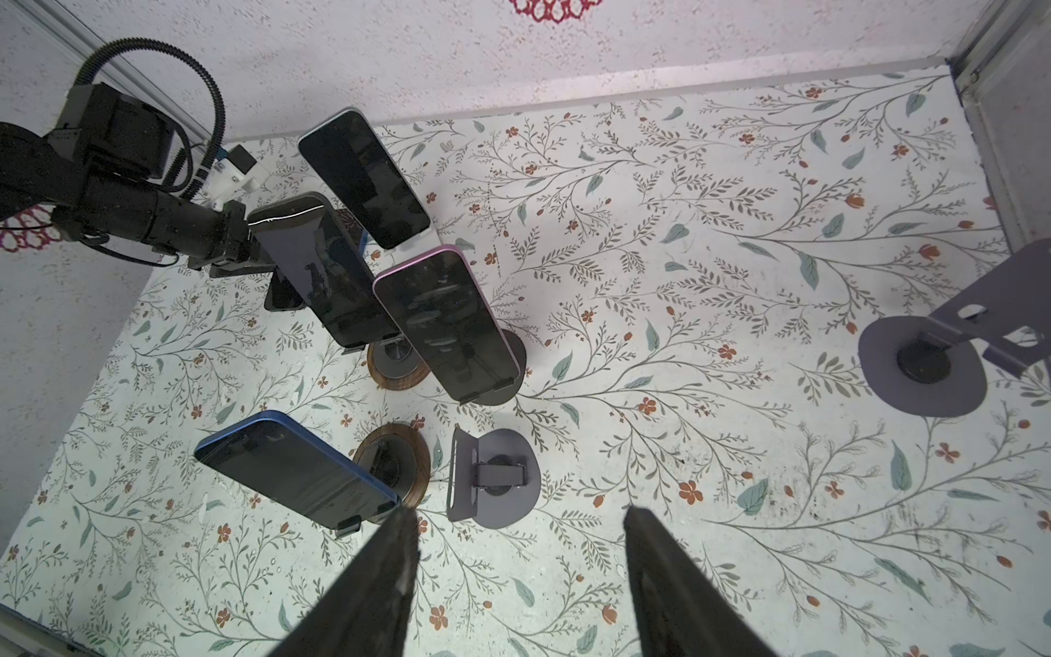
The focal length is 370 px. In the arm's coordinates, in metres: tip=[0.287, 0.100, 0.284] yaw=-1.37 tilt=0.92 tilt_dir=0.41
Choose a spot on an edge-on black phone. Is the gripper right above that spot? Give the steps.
Edge-on black phone: pixel (301, 234)
Spot straight below the gripper: (598, 505)
Offset right in the picture ≈ -0.211 m
Offset up in the picture ≈ 0.194 m
Picture right, in the arm's axes = (cos(yaw), sin(yaw)) = (cos(-1.37), sin(-1.37)) = (0.199, -0.980)
Picture up, in the arm's axes = (-sin(yaw), cos(yaw)) = (0.980, 0.199)
Move = offset right × picture right + offset up × picture up = -0.211 × (0.199, -0.980) + 0.194 × (0.980, 0.199) = (0.148, 0.245) m
Target = tip + move = (0.287, 0.100) + (0.148, 0.245) = (0.435, 0.345) m
Distance to move = √(0.148² + 0.245²) = 0.286 m
Lined up (within 0.02 m)? 0.286 ≥ 0.02, so no
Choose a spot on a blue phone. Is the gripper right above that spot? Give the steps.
Blue phone: pixel (264, 453)
Spot straight below the gripper: (598, 505)
Offset right in the picture ≈ -0.217 m
Offset up in the picture ≈ 0.035 m
Picture right, in the arm's axes = (cos(yaw), sin(yaw)) = (cos(-1.37), sin(-1.37)) = (0.199, -0.980)
Picture up, in the arm's axes = (-sin(yaw), cos(yaw)) = (0.980, 0.199)
Move = offset right × picture right + offset up × picture up = -0.217 × (0.199, -0.980) + 0.035 × (0.980, 0.199) = (-0.009, 0.220) m
Target = tip + move = (0.287, 0.100) + (-0.009, 0.220) = (0.278, 0.320) m
Distance to move = √((-0.009)² + 0.220²) = 0.220 m
Lined up (within 0.02 m)? 0.220 ≥ 0.02, so no
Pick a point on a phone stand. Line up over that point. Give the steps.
Phone stand: pixel (494, 468)
Spot straight below the gripper: (598, 505)
Offset right in the picture ≈ -0.081 m
Offset up in the picture ≈ 0.028 m
Picture right, in the arm's axes = (cos(yaw), sin(yaw)) = (cos(-1.37), sin(-1.37)) = (0.199, -0.980)
Picture up, in the arm's axes = (-sin(yaw), cos(yaw)) = (0.980, 0.199)
Move = offset right × picture right + offset up × picture up = -0.081 × (0.199, -0.980) + 0.028 × (0.980, 0.199) = (0.011, 0.085) m
Target = tip + move = (0.287, 0.100) + (0.011, 0.085) = (0.298, 0.185) m
Distance to move = √(0.011² + 0.085²) = 0.086 m
Lined up to begin with (within 0.02 m)? 0.086 ≥ 0.02, so no
